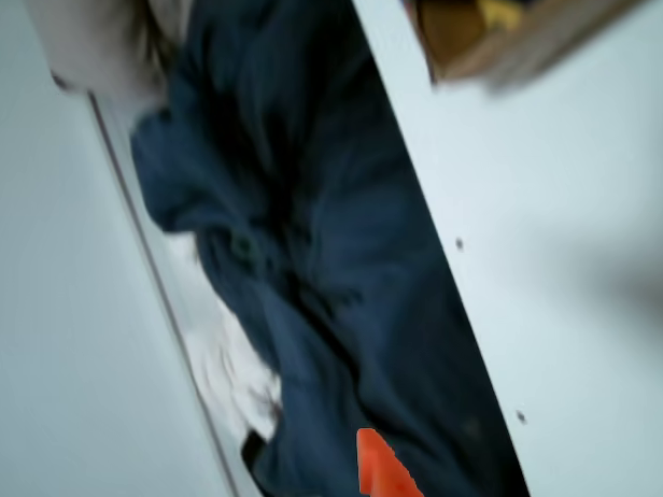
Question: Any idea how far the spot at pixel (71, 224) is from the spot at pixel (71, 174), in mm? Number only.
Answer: 146

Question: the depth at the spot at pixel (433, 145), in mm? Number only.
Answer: 311

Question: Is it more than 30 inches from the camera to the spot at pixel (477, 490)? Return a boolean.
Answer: false

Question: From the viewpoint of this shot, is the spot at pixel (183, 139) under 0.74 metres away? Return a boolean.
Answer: true

